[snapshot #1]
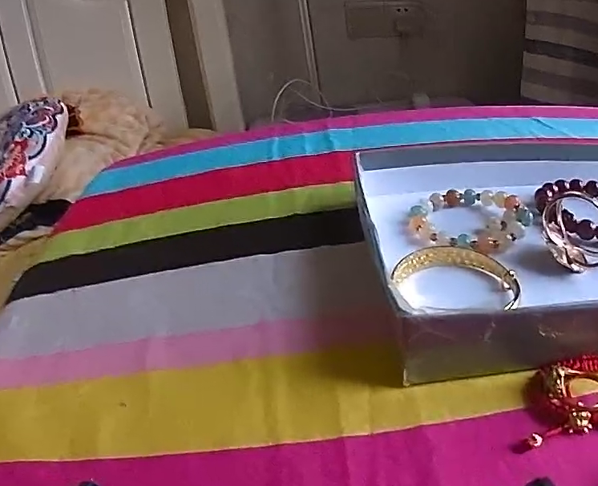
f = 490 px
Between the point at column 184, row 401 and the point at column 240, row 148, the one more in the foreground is the point at column 184, row 401.
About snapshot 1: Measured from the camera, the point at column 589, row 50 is 0.758 metres away.
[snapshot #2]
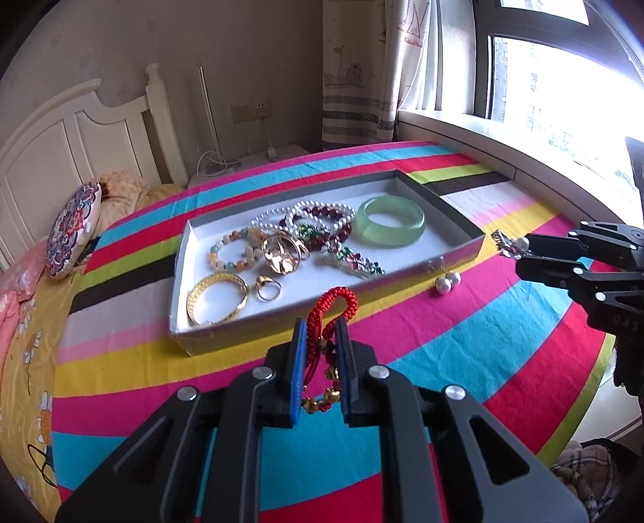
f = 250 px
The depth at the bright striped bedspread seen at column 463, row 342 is 0.164 metres.
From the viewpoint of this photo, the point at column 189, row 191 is 0.422 metres away.
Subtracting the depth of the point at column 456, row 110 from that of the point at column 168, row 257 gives -0.425 metres.
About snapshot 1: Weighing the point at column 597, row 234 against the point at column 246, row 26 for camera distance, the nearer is the point at column 597, row 234.
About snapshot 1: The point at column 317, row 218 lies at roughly 0.307 metres from the camera.
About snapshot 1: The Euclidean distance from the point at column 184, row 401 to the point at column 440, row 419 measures 0.100 metres.
